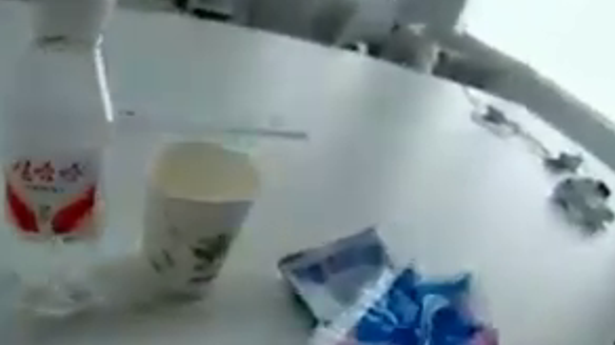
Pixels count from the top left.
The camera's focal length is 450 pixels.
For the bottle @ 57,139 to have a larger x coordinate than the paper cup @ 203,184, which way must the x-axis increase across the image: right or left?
left
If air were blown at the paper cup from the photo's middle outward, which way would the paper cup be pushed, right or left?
left
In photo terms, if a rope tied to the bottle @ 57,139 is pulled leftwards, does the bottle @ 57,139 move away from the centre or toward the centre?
away from the centre
